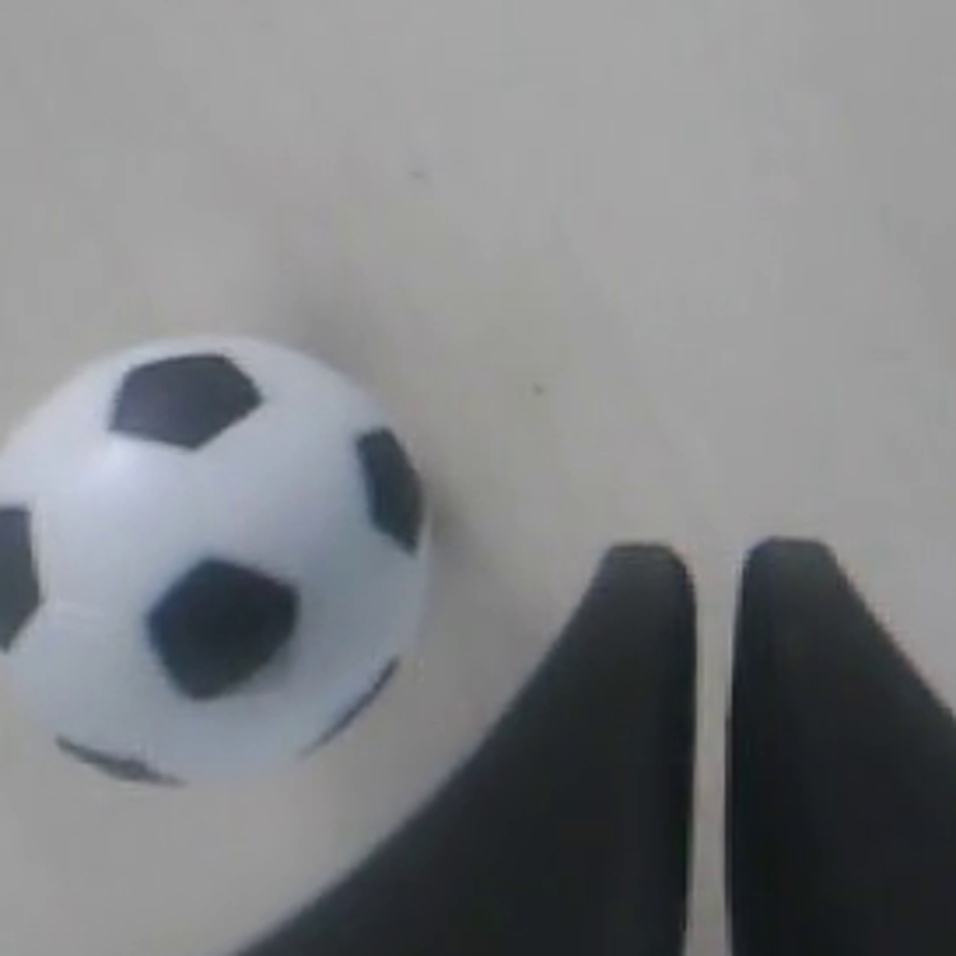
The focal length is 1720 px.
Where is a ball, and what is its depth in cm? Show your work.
Location: (204, 562)
Edges: (197, 341), (197, 779)
Size in pixels = 779 − 341 = 438 px
True size ≈ 3.2 cm
Depth = focal length × true size ÷ size in pixels = 1720 × 3.2 ÷ 438 = 12.6 cm
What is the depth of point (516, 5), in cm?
13.7
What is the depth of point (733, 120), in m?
0.135
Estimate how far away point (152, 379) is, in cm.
12.7
